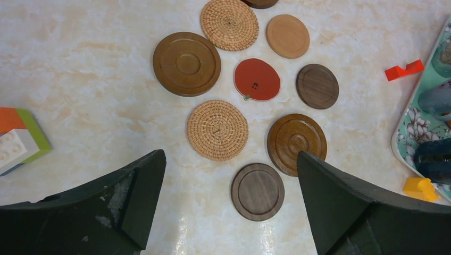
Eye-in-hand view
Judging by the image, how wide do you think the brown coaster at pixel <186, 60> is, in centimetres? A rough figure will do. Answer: Looks like 11 centimetres.
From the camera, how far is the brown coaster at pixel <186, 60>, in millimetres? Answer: Depth: 376 millimetres.
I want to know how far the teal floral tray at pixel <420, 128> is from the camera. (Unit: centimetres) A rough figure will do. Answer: Its depth is about 47 centimetres.
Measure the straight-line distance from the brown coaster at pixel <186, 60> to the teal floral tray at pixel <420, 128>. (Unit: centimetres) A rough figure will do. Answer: My estimate is 49 centimetres.
